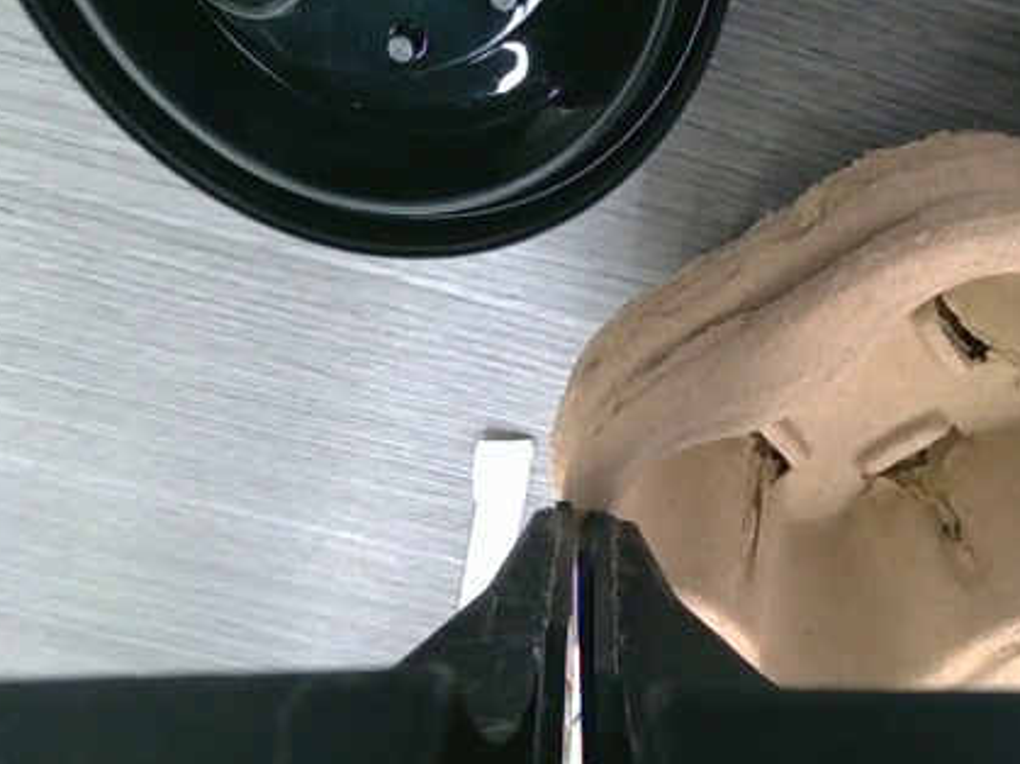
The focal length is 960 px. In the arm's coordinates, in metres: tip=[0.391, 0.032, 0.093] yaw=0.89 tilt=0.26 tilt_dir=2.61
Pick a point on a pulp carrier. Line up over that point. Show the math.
Pulp carrier: pixel (994, 473)
Going straight down, the gripper lands at: (610, 301)
Offset right in the picture: about 0.073 m
Offset up in the picture: about -0.007 m
Picture right, in the arm's axes = (cos(yaw), sin(yaw)) = (cos(0.89), sin(0.89)) = (0.629, 0.777)
Picture up, in the arm's axes = (-sin(yaw), cos(yaw)) = (-0.777, 0.629)
Move = offset right * picture right + offset up * picture up = 0.073 * (0.629, 0.777) + (-0.007) * (-0.777, 0.629) = (0.051, 0.052) m
Target = tip + move = (0.391, 0.032) + (0.051, 0.052) = (0.442, 0.084) m
Length of the move = sqrt(0.051^2 + 0.052^2) = 0.073 m
Already lined up (within 0.02 m)? 0.073 >= 0.02, so no
